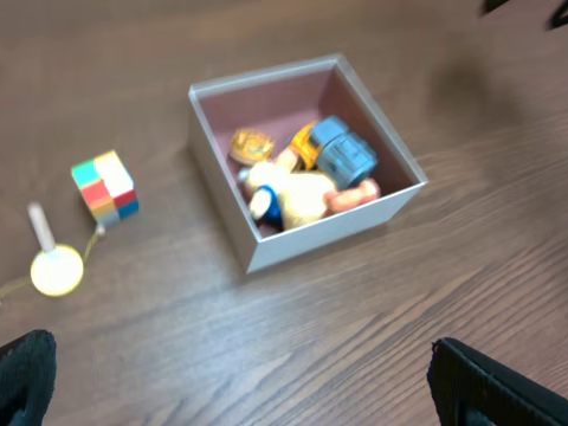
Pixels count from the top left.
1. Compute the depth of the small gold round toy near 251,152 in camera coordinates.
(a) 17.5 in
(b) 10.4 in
a
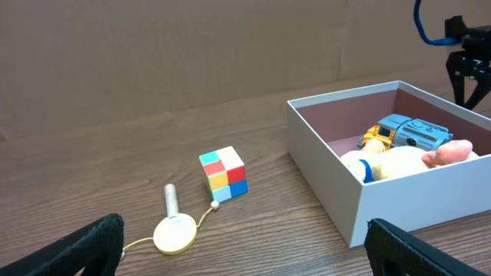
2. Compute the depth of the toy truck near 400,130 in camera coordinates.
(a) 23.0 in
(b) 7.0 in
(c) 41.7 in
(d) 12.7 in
d
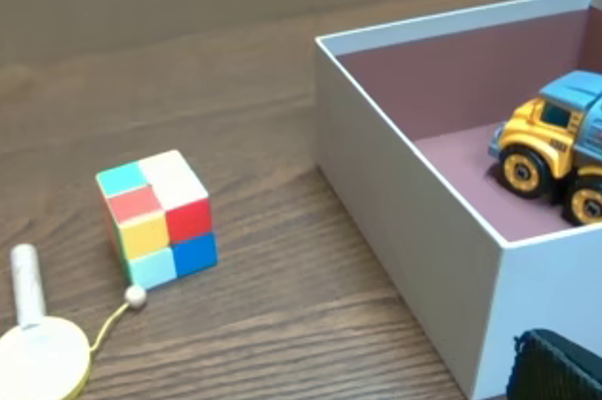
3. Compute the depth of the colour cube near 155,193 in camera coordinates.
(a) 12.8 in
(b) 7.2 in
a
